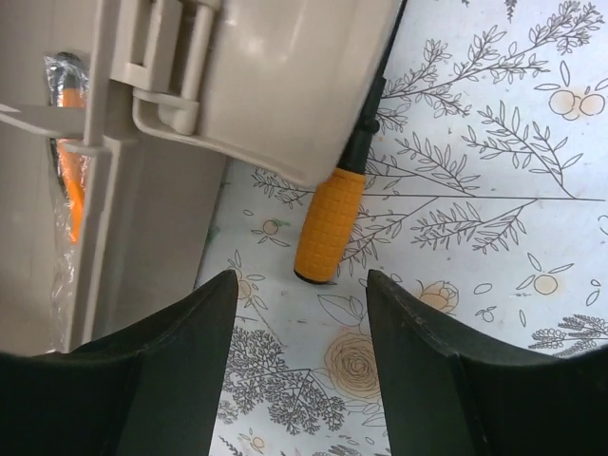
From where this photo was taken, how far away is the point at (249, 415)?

The point at (249, 415) sits about 23.1 centimeters away.

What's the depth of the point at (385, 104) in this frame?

That's 16.8 centimeters.

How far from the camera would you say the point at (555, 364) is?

It's 4.1 centimeters away.

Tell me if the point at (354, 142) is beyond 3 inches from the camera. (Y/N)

Y.

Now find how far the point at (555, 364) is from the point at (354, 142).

That's roughly 13.4 centimeters.

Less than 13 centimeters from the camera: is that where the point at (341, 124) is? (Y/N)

Y.

